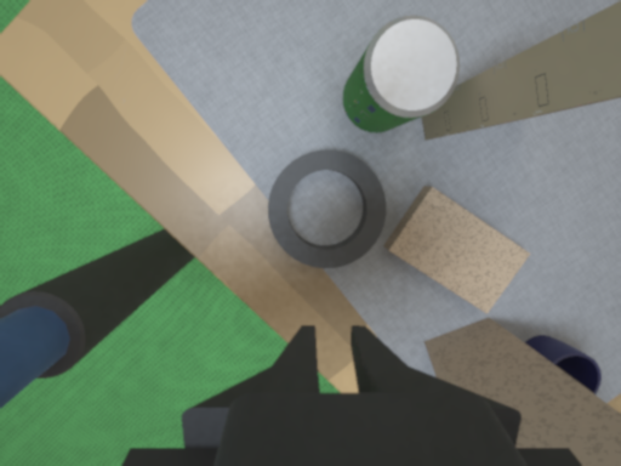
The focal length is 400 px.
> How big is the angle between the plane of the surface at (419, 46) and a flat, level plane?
Around 0°.
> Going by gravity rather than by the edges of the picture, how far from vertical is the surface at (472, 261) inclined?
Around 90°.
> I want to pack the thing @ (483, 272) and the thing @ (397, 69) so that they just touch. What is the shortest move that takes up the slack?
Around 0.065 metres.
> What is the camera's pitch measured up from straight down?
Around 9°.
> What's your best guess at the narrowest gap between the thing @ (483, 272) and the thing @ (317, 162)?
Around 0.015 metres.
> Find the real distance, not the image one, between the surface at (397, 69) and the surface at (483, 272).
Around 0.225 metres.
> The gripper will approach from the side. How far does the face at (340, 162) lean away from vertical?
Around 90°.
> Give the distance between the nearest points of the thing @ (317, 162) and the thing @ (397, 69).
Around 0.027 metres.
